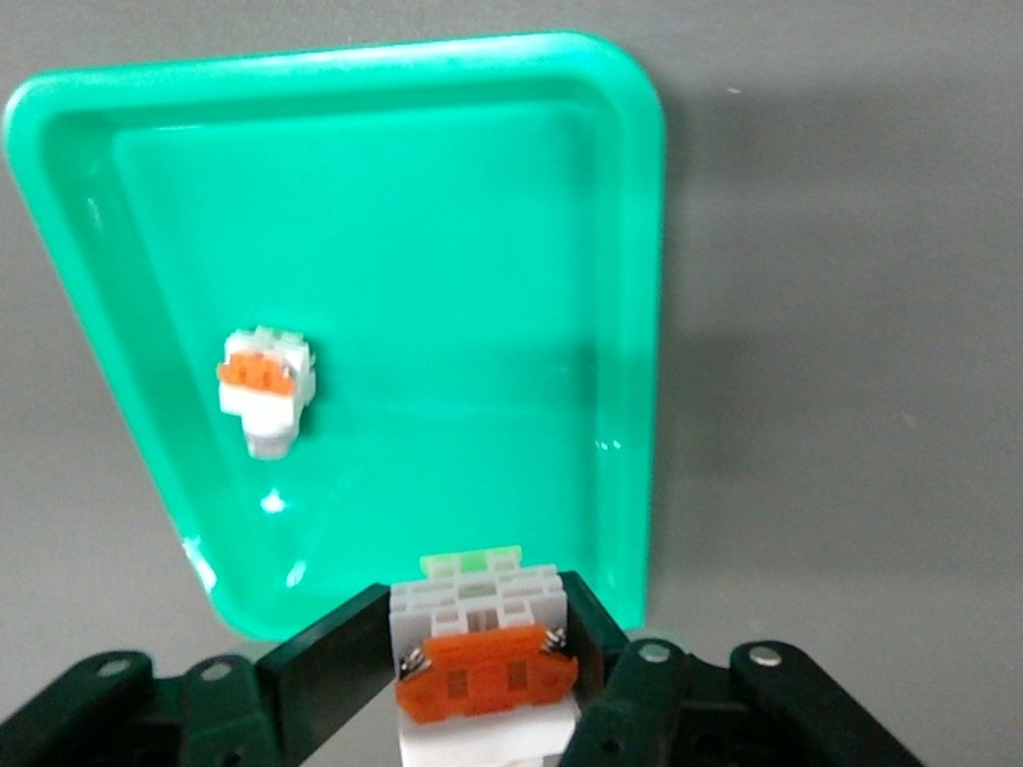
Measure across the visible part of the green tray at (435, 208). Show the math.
True span ≈ 26.1 cm
Edges: (93, 346), (655, 326)
Apparent span = √((655 - 93)² + (346 - 326)²) = 562 px
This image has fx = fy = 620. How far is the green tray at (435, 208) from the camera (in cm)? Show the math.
Depth = focal length · true span / apparent span = 620 · 26.1 / 562 = 28.8 cm
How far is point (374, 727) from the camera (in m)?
0.483
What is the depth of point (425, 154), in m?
0.259
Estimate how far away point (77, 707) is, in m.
0.096
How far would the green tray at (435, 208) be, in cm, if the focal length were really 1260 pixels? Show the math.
Depth = focal length · true span / apparent span = 1260 · 26.1 / 562 = 58.5 cm
